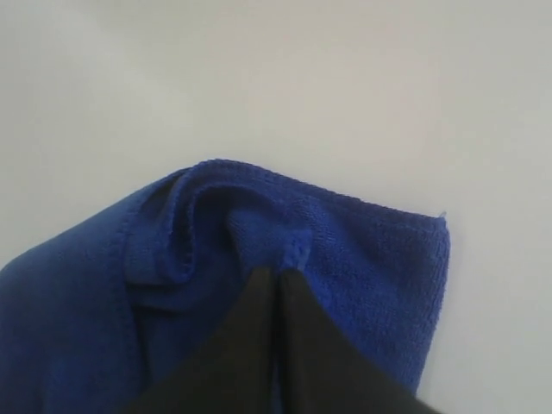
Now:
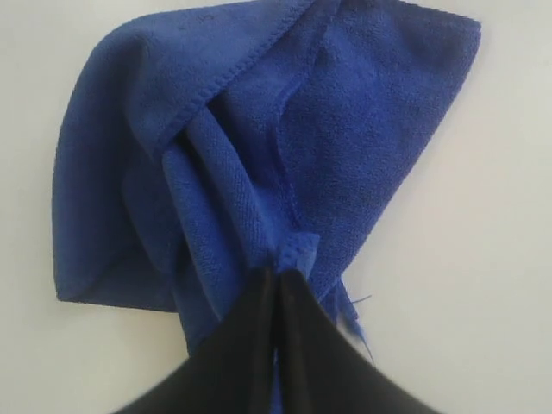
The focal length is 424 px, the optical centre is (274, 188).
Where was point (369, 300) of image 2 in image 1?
out of view
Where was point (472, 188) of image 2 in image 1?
out of view
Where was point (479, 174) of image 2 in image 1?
out of view
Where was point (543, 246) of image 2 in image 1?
out of view
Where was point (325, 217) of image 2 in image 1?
out of view
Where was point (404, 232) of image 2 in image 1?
out of view
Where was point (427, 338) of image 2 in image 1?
out of view
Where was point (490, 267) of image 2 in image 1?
out of view
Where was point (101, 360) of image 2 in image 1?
out of view
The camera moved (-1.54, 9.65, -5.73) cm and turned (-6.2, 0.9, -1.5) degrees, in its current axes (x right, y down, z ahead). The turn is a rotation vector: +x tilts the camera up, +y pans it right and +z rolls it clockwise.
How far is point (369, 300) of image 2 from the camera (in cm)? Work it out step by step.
Same point in image 1: out of view, so can't triangulate
Depth by eye ≈ 22.6 cm
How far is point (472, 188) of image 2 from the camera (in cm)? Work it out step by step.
Same point in image 1: out of view, so can't triangulate
Depth by eye ≈ 22.4 cm
